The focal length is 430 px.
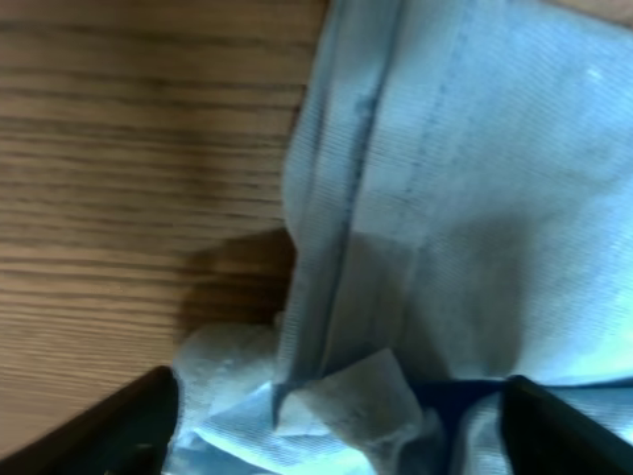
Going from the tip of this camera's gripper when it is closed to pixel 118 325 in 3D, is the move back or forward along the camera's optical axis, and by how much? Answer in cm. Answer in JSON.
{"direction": "forward", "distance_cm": 5.4}

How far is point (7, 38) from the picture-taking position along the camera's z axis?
0.087m

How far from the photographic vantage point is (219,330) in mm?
117

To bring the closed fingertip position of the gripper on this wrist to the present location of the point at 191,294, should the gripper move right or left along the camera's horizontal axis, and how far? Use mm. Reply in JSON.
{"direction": "left", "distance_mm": 43}

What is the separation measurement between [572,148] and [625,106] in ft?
0.035

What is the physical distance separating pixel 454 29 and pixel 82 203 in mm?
98

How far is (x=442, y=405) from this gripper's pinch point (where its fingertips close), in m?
0.028

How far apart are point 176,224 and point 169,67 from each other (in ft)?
0.139

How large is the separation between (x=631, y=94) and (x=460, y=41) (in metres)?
0.031

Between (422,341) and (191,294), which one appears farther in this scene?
(191,294)

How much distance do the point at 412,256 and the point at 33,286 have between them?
12.2 centimetres

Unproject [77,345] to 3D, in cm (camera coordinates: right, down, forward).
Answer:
(-8.8, 4.0, 16.2)

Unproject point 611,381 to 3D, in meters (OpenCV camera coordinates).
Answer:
(0.071, 0.035, 0.098)

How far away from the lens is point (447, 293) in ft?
0.309

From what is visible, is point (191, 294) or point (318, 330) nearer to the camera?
point (318, 330)

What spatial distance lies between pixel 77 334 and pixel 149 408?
9.2 centimetres

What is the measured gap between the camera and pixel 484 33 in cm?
7.0

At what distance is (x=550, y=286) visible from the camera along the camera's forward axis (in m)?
0.087

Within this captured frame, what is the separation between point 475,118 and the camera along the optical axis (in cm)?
7.7

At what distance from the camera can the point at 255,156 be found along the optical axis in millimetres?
97

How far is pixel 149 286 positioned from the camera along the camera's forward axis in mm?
133

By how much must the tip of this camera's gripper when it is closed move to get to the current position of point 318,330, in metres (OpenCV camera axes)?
(-0.004, -0.012, 0.006)

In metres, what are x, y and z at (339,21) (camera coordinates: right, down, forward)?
(0.004, -0.038, 0.076)

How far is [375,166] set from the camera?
0.084 meters

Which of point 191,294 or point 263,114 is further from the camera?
point 191,294
